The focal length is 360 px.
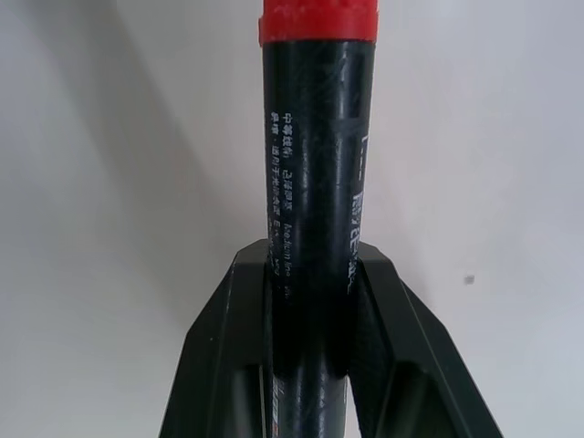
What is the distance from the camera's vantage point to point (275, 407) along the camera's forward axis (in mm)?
81

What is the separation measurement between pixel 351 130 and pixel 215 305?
3.9cm

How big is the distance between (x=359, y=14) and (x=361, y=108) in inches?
0.58

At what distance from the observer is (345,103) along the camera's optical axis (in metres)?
0.06

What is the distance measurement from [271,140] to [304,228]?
0.65 inches

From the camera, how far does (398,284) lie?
69mm

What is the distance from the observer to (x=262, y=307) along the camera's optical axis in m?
0.06

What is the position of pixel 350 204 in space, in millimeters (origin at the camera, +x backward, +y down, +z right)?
(-65, -2, 12)

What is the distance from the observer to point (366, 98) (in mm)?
64

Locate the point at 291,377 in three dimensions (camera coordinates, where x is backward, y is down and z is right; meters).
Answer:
(-0.076, 0.034, 0.001)

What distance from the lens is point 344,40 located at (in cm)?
5.6

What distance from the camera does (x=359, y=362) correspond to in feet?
0.23

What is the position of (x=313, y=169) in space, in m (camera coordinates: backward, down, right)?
(-0.061, -0.008, 0.004)

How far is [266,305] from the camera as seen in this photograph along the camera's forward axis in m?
0.07

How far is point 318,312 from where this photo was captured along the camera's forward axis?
0.07 metres
